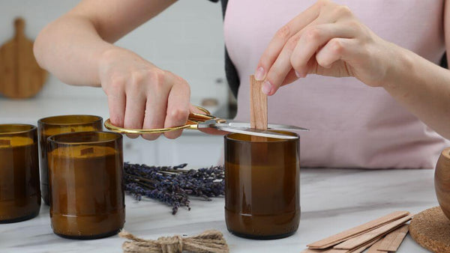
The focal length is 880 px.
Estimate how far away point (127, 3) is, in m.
1.31
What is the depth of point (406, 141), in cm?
124.2
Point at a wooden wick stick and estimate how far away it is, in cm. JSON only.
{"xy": [257, 105], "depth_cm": 91.2}
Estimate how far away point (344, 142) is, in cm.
124.8
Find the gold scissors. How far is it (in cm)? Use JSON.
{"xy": [214, 124], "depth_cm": 92.9}
